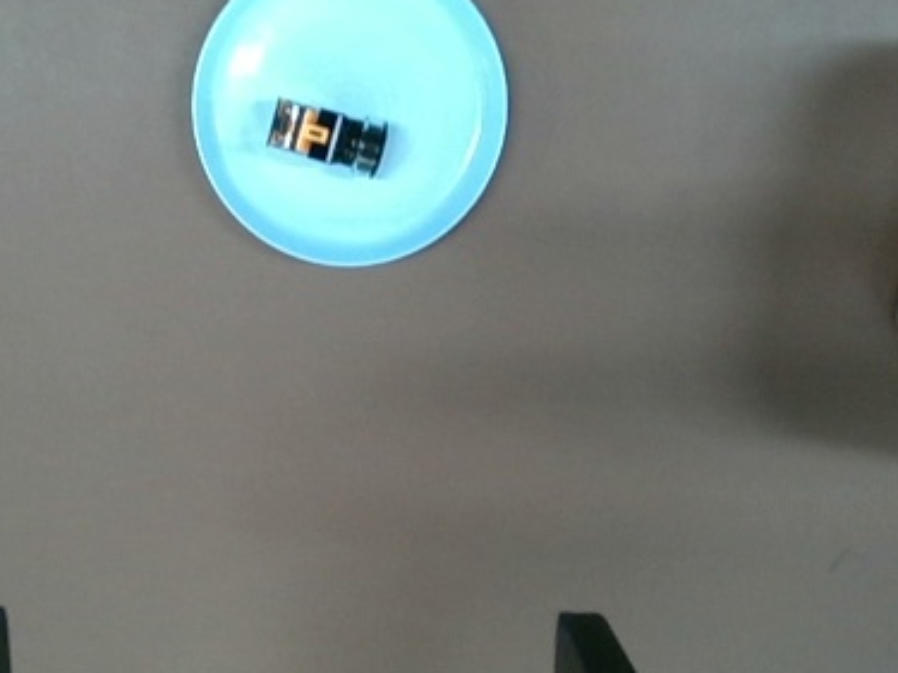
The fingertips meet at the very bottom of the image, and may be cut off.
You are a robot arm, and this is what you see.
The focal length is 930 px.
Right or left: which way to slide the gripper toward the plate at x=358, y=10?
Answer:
Right, as far as I can tell.
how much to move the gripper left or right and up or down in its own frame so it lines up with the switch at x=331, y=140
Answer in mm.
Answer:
The gripper should go 5 mm right and 127 mm up.
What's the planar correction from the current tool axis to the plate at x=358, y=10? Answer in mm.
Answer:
The in-plane displacement from the gripper axis to the plate at x=358, y=10 amounts to 20 mm right and 205 mm up.
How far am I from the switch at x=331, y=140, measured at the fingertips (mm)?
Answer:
The switch at x=331, y=140 is 398 mm away.
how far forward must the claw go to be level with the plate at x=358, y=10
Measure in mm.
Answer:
399 mm or so.
